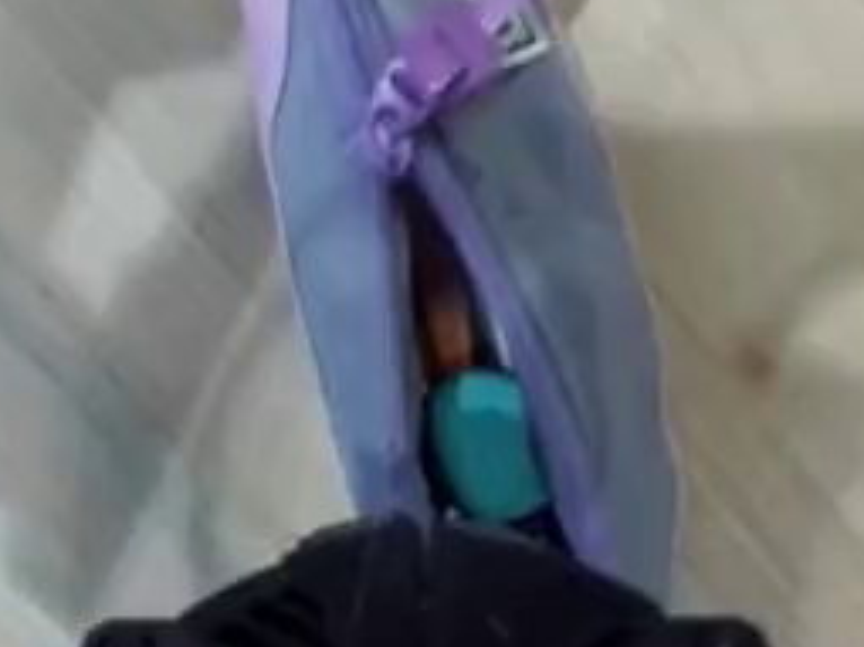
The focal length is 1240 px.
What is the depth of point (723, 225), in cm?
34.0
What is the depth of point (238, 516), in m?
0.372
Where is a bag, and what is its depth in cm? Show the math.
Location: (472, 299)
Endpoints: (293, 273), (613, 199)
Size in the image = √((613 - 293)² + (273 - 199)²) = 328 px
Real size ≈ 7.6 cm
Depth = focal length × real size / size in the image = 1240 × 7.6 / 328 = 28.7 cm
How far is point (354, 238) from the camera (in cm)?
26.3
